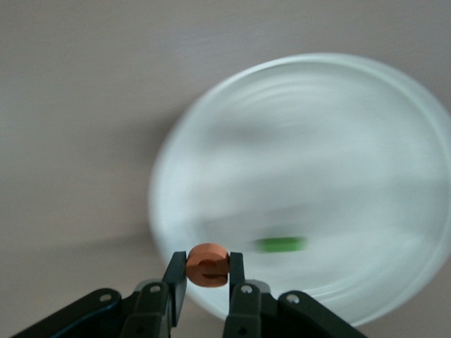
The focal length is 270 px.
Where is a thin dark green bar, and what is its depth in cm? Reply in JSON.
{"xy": [280, 245], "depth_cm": 20.3}
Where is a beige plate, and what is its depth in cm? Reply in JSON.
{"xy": [317, 141], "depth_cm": 18.8}
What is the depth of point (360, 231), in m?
0.20
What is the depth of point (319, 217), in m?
0.20
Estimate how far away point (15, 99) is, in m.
0.19
